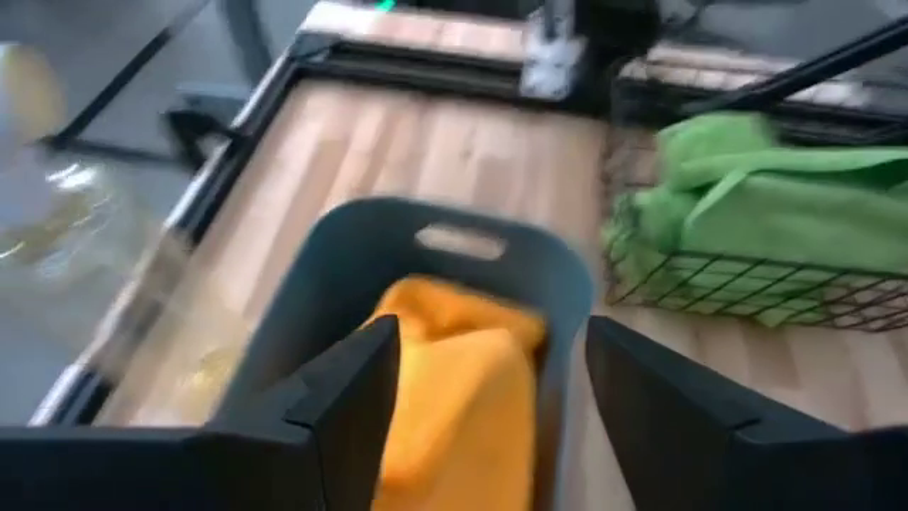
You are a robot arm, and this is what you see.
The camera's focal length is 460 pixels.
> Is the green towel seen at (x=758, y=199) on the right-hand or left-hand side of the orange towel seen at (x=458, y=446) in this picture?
right
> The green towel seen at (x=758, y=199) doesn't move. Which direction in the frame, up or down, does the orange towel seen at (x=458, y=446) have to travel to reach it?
up
